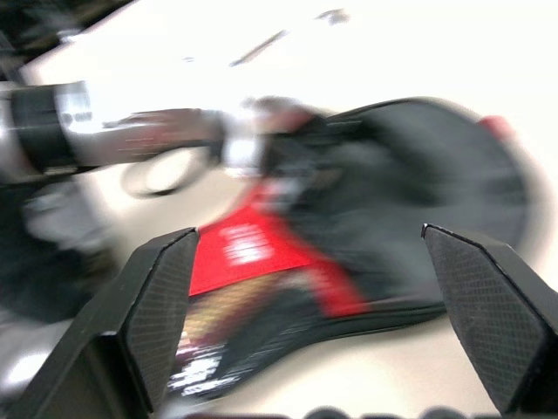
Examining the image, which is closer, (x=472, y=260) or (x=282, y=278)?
(x=472, y=260)

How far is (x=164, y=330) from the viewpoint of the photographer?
76 mm

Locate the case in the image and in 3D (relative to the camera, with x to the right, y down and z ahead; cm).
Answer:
[254,248], at (-1.5, 2.7, 24.4)

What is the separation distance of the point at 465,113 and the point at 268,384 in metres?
0.251

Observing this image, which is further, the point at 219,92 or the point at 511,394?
the point at 219,92

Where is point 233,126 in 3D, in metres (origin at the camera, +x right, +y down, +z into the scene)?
(-0.028, -0.055, 0.228)

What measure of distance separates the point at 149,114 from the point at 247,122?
0.065 meters

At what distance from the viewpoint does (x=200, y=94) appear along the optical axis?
0.740 feet

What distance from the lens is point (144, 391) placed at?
0.216 feet

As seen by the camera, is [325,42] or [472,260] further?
[325,42]

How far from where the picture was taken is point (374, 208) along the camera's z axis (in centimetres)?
24.0

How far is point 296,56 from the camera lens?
1.357 ft

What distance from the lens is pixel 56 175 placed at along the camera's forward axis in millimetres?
247

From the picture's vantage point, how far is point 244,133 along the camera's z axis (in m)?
0.228

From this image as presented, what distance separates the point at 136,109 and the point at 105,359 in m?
0.197

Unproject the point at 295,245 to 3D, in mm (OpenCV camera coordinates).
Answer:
(14, 25, 238)

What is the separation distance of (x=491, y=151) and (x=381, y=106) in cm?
8.9

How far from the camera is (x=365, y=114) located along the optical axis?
0.280 meters
